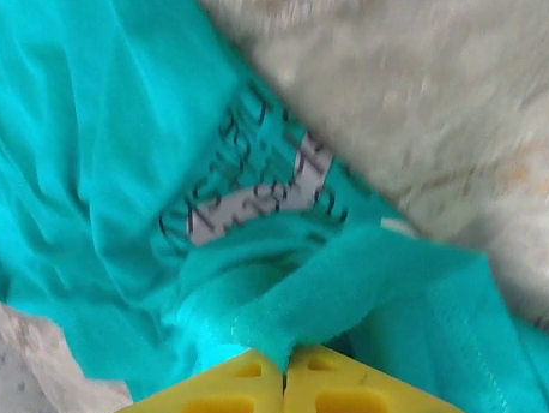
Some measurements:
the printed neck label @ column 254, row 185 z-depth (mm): 178
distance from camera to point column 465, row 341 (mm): 134
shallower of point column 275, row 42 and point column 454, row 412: point column 454, row 412
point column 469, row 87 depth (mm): 120
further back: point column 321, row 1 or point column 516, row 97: point column 321, row 1
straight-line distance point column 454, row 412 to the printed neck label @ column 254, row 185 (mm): 122
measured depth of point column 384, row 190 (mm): 152
